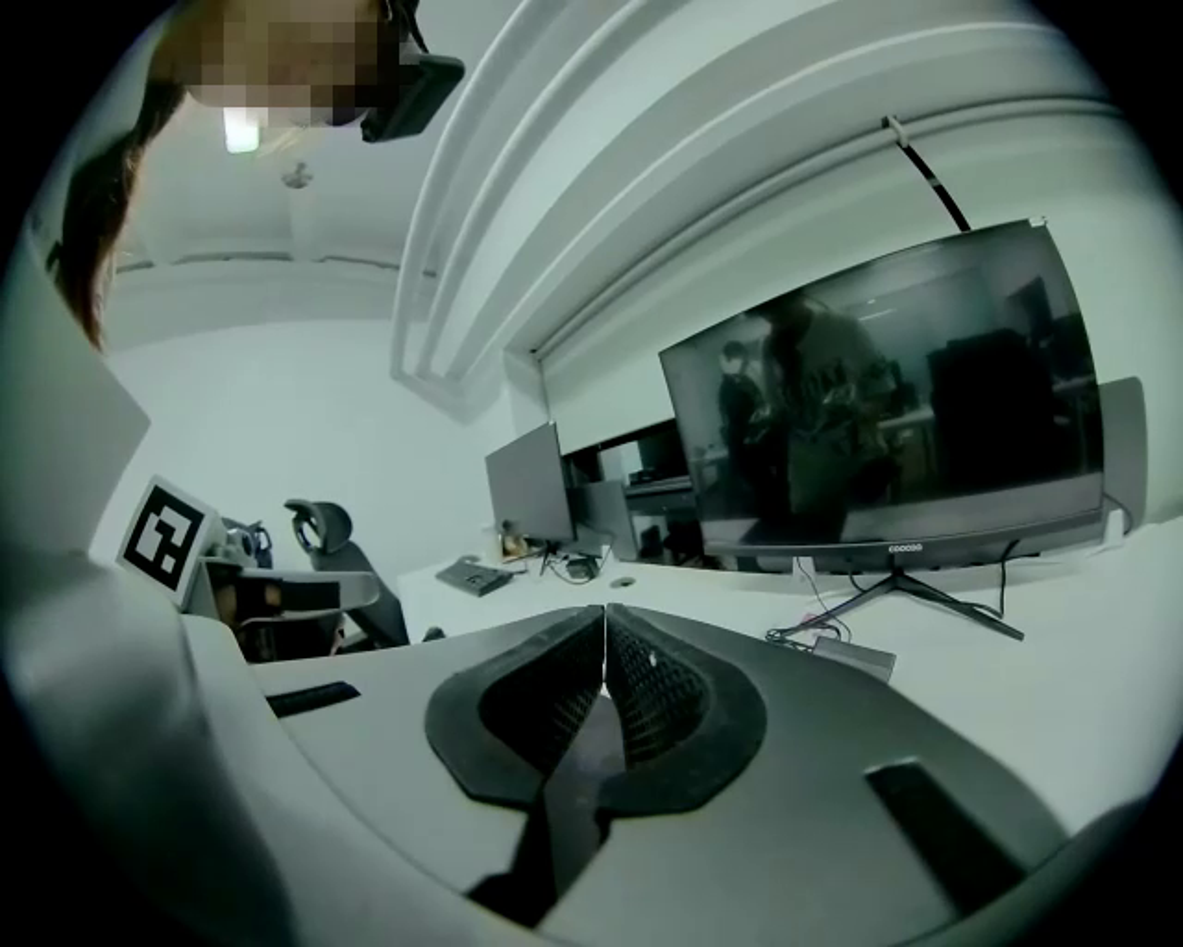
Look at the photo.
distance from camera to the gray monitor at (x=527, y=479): 92.2 cm
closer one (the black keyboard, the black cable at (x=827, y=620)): the black cable
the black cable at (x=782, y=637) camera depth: 30.5 cm
